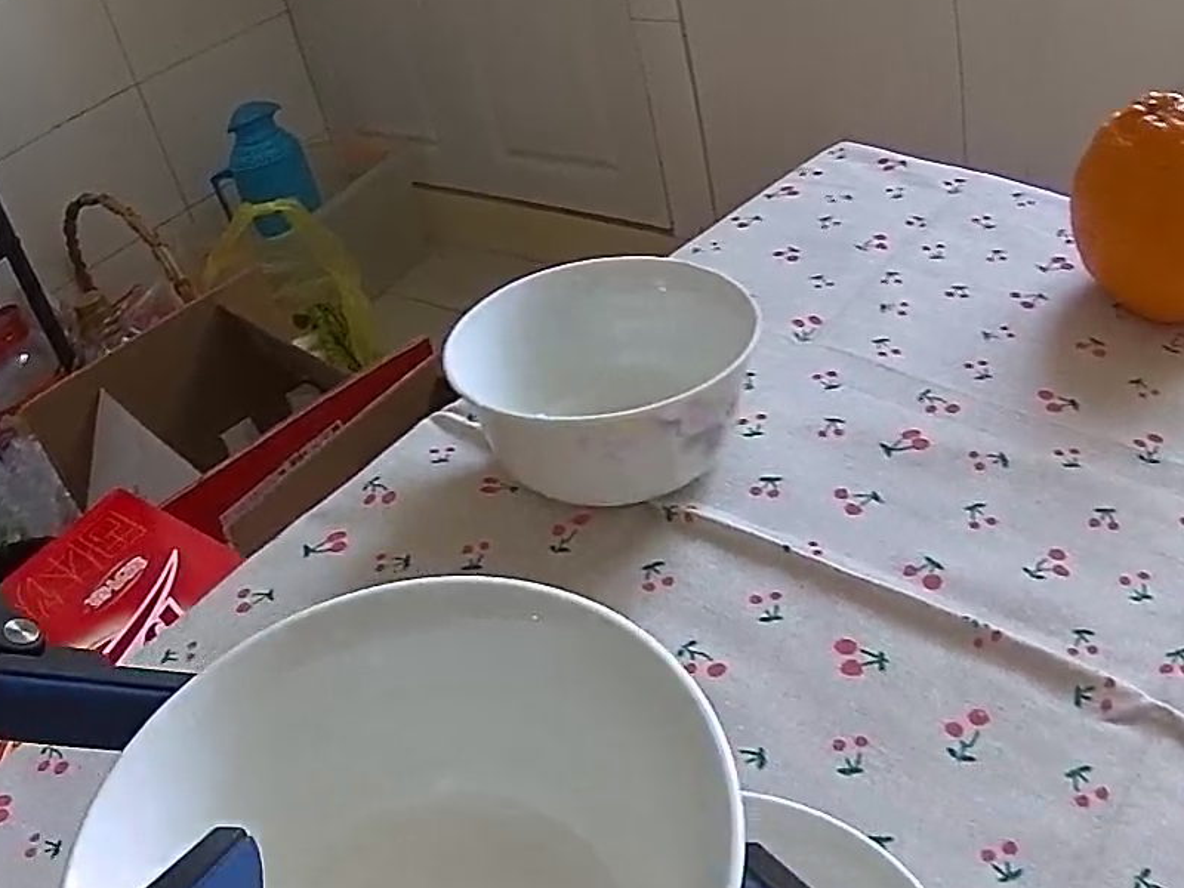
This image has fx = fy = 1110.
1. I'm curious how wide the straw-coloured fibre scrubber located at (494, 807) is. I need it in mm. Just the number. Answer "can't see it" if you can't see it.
can't see it
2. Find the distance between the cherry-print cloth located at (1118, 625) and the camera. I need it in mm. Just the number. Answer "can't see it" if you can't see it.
297
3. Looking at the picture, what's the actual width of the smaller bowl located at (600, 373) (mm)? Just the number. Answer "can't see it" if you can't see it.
100
